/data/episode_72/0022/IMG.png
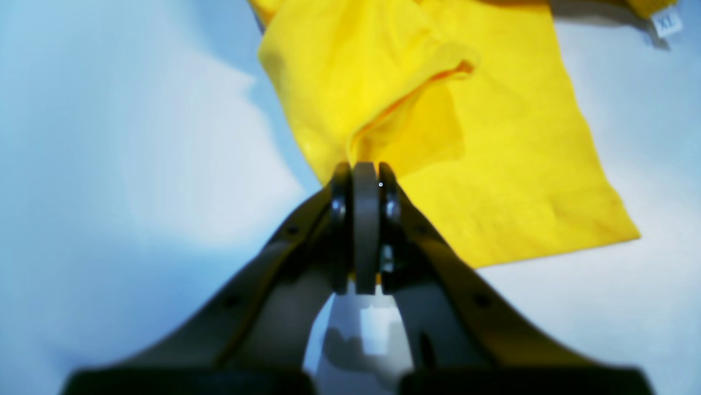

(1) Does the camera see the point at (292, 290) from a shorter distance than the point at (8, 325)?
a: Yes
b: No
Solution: a
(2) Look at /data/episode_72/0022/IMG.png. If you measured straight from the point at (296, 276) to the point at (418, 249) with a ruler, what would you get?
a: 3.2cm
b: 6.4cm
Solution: a
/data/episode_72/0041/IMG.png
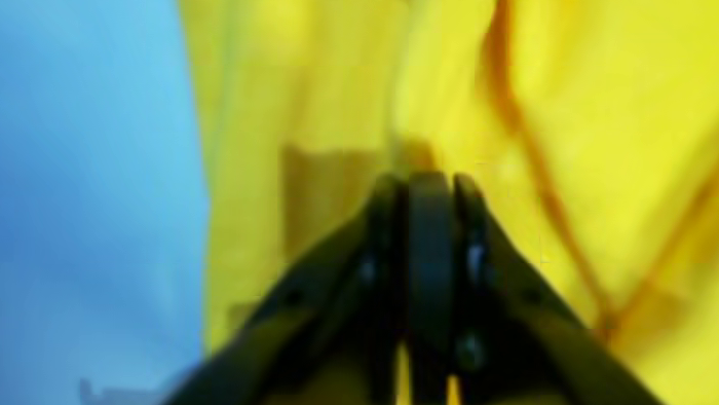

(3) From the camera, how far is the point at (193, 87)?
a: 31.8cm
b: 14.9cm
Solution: b
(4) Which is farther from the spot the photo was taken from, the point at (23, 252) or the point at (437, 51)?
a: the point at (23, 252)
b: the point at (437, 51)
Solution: a
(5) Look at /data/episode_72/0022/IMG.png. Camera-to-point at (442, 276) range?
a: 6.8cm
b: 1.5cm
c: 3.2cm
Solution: a
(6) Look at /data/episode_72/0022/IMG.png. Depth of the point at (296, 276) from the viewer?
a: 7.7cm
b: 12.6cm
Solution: a
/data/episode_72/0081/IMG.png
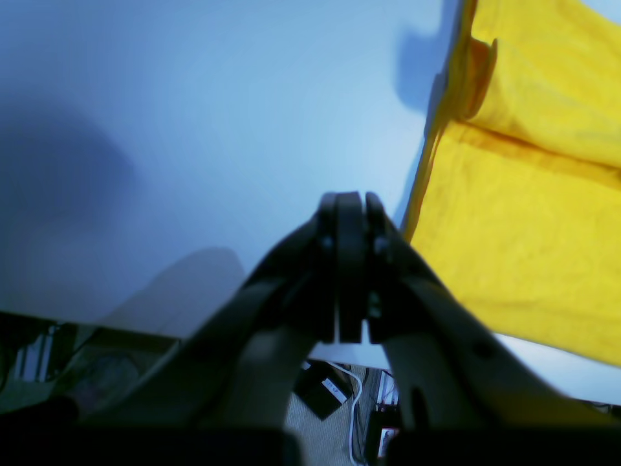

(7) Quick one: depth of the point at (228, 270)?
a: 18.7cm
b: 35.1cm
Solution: a
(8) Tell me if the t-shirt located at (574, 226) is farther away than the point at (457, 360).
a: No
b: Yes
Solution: b
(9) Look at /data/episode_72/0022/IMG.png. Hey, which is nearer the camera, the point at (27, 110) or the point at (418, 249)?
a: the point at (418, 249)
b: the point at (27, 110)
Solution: a
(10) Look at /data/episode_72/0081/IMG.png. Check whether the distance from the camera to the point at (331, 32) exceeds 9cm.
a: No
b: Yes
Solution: b
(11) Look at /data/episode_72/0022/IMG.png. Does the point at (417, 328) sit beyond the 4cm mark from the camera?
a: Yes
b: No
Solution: a
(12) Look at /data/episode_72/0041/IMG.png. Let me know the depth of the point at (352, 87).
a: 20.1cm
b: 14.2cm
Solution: b
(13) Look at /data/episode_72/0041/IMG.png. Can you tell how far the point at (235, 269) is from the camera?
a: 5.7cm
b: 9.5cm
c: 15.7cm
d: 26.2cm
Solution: c
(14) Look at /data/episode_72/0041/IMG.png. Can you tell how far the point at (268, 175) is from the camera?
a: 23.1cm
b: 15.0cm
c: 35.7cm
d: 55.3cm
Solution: b
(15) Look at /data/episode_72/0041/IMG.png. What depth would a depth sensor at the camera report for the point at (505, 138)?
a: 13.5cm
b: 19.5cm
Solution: a
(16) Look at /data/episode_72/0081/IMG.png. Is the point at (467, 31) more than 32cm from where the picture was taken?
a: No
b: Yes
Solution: a
